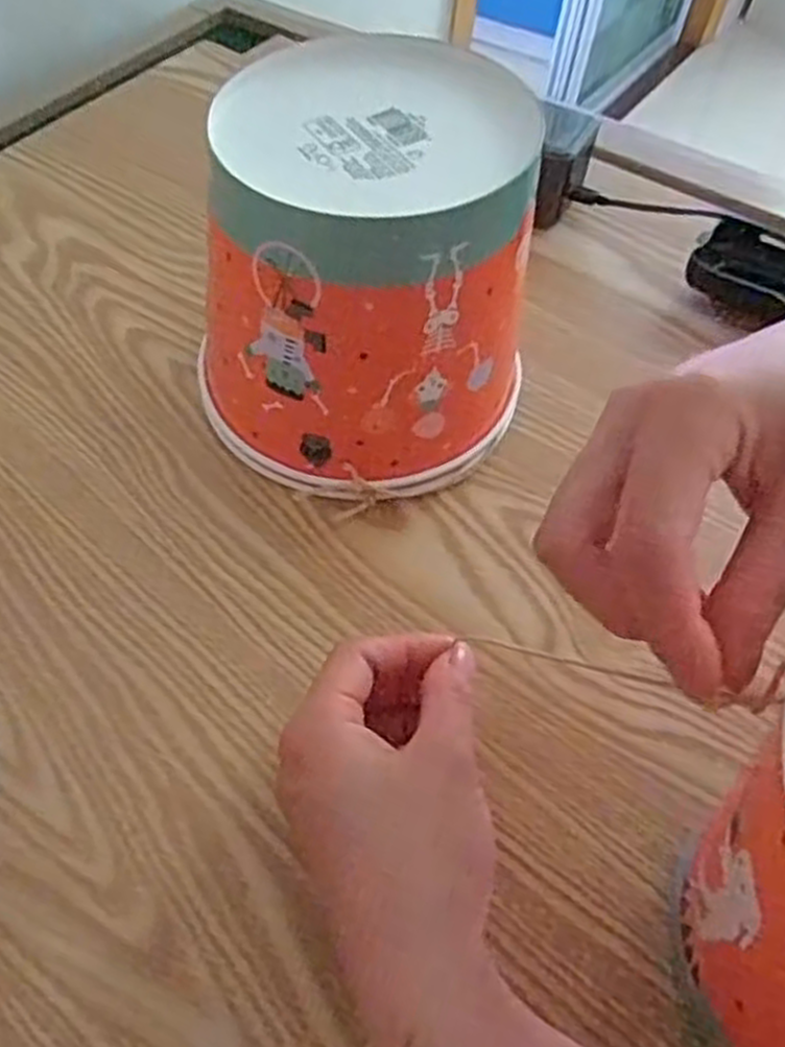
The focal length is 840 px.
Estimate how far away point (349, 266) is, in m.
0.313
